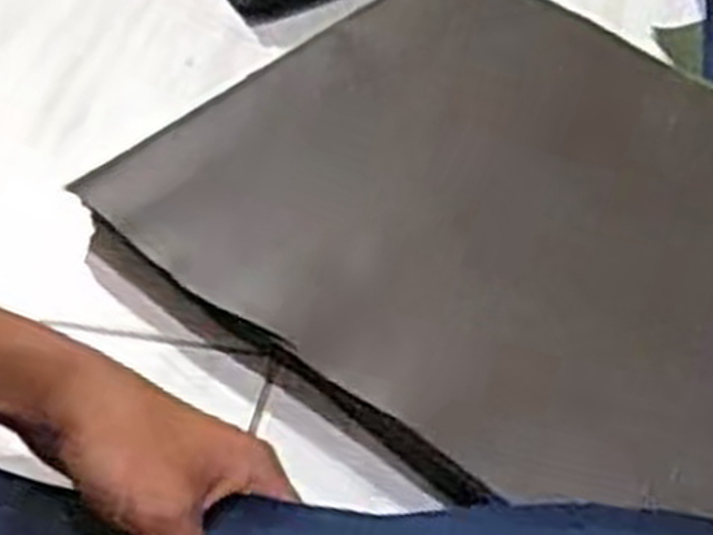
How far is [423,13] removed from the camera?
0.776 m

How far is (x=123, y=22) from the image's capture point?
32.41 inches

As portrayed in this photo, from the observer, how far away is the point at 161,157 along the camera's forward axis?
26.55 inches

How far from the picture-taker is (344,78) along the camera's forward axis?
0.741 m

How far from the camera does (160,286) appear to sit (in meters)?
0.644

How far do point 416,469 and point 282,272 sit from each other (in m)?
0.122

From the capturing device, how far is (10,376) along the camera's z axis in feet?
1.617

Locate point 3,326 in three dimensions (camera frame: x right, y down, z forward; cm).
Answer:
(-13.3, 2.1, 49.4)

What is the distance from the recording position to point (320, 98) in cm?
72.5

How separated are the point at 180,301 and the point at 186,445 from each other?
0.473 feet

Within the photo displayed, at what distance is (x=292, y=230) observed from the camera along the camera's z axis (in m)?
0.653

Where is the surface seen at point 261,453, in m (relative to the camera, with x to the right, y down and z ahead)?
(-0.038, 0.077, 0.534)

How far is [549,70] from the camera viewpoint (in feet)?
2.423

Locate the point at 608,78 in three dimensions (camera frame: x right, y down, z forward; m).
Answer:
(0.152, -0.114, 0.730)
